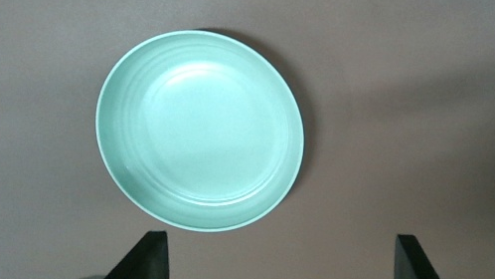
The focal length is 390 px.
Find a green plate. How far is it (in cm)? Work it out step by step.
Pixel: (200, 125)
Endpoints: (125, 56), (274, 206)
Size in the image = √((274 - 125)² + (206 - 56)²) = 211 px
Real size ≈ 19.8 cm
Depth = focal length × real size / size in the image = 390 × 19.8 / 211 = 36.6 cm
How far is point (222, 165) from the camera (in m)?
0.393
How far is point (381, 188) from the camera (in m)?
0.397
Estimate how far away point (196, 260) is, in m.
0.430
